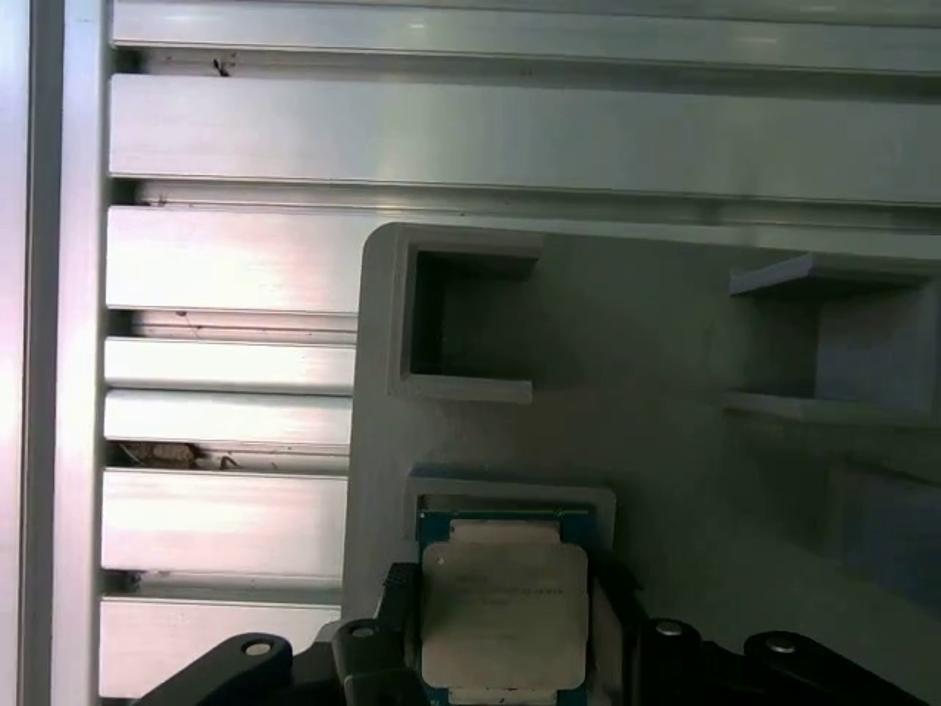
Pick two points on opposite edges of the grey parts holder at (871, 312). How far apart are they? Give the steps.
Real span ≈ 3.8 cm
Edge pixels: (831, 422), (839, 257)
Apparent span = √((839 - 831)² + (422 - 257)²) = 165 px
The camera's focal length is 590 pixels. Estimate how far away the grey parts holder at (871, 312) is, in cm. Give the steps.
Distance = focal length · real span / apparent span = 590 · 3.8 / 165 = 13.6 cm
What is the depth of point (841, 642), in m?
0.171
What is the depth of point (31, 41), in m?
0.172
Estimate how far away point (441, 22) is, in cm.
17.3
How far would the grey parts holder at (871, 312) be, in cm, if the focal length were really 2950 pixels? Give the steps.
Distance = focal length · real span / apparent span = 2950 · 3.8 / 165 = 67.9 cm
